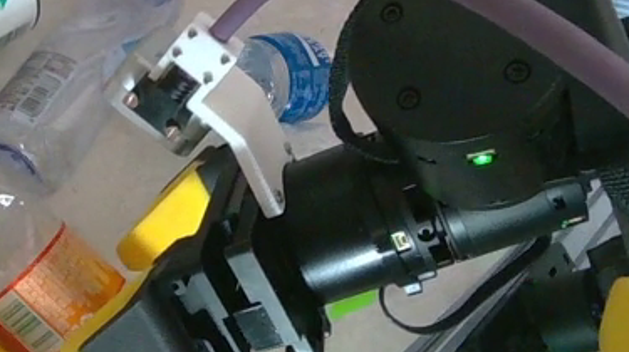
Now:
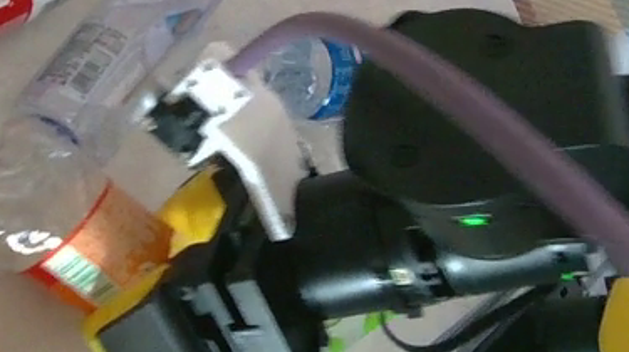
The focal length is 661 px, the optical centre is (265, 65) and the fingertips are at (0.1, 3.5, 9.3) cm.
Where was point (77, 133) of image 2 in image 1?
[31, 158]
